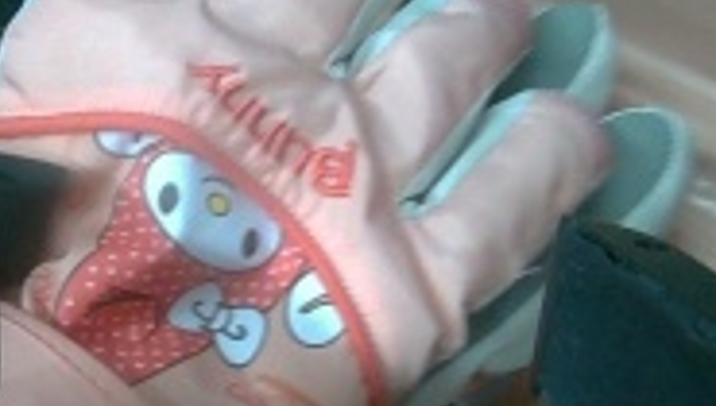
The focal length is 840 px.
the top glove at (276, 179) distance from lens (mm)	134
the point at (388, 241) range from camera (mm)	138
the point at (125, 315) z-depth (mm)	124
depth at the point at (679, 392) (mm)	80
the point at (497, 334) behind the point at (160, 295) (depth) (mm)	33
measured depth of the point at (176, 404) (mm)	121
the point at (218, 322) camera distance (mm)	129
